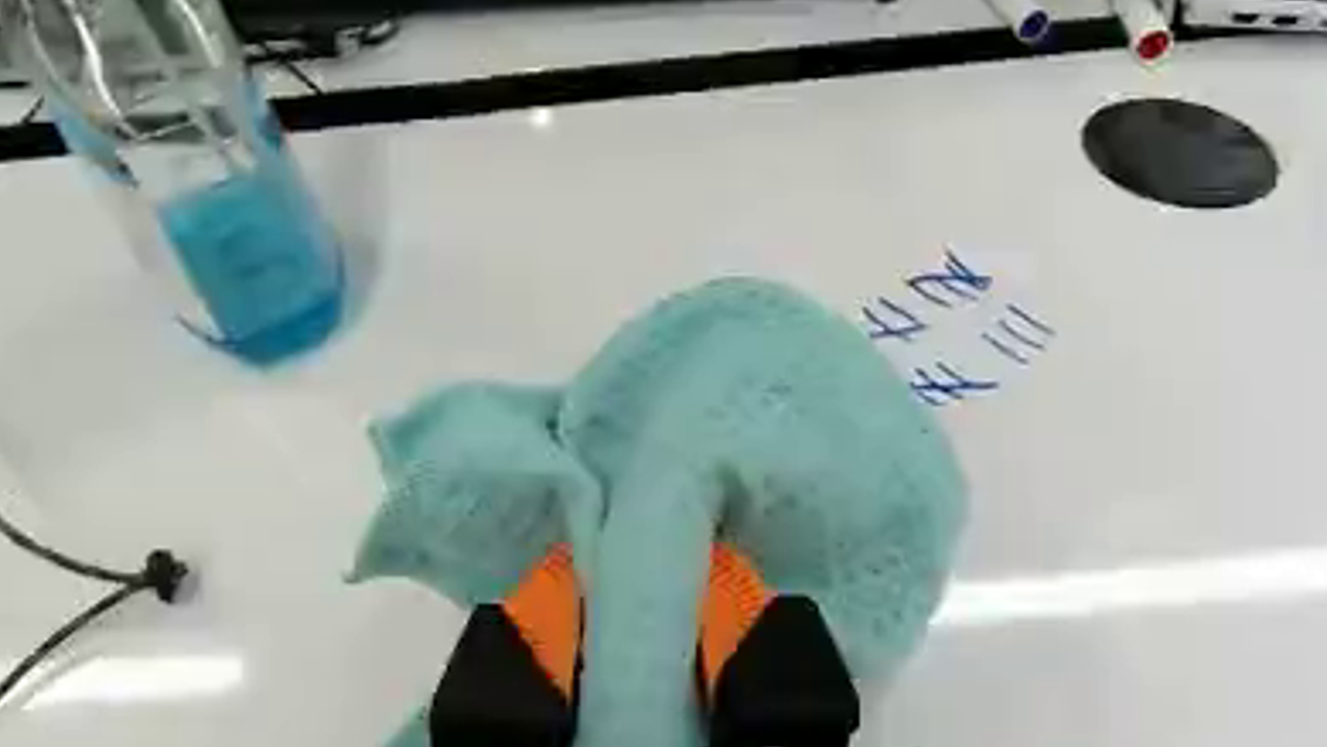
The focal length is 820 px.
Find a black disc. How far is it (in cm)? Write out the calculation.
Pixel: (1171, 151)
Endpoints: (1089, 153), (1274, 153)
Size in pixels = 1274 - 1089 = 185 px
Actual size ~ 8.9 cm
Distance from the camera = focal length * actual size / size in pixels = 820 * 8.9 / 185 = 39.4 cm
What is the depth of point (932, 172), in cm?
40.4
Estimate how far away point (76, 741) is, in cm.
25.0
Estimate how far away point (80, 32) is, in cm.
24.0
